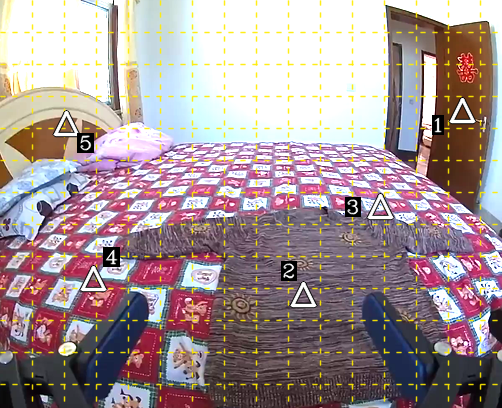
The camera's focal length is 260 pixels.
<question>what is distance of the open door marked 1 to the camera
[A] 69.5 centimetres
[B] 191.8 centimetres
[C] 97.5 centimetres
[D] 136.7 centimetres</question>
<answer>[B]</answer>
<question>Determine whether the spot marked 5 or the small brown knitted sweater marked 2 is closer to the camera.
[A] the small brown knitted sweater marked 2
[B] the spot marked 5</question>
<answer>[A]</answer>
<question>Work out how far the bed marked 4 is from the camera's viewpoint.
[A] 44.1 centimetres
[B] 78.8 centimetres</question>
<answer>[A]</answer>
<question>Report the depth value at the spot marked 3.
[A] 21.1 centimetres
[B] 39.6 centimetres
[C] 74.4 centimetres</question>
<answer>[C]</answer>
